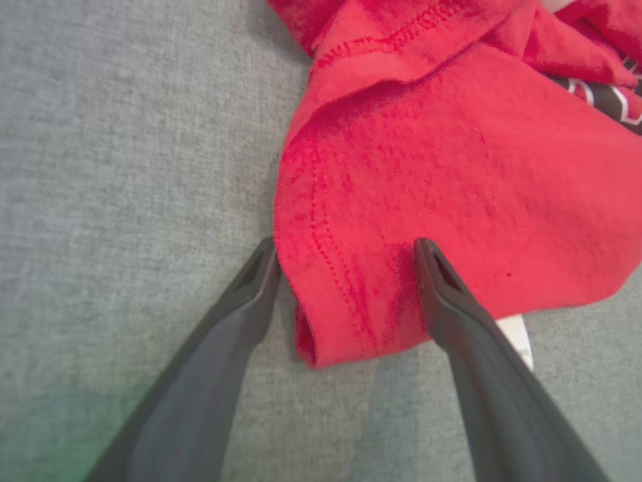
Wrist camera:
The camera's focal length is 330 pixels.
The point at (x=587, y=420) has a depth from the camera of 5 in.
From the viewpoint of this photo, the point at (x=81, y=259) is 3 in away.
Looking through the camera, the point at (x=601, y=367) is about 5 in away.
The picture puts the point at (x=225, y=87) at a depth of 4 in.
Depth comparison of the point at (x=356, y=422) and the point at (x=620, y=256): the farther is the point at (x=620, y=256).
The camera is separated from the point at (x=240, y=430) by 3 in.
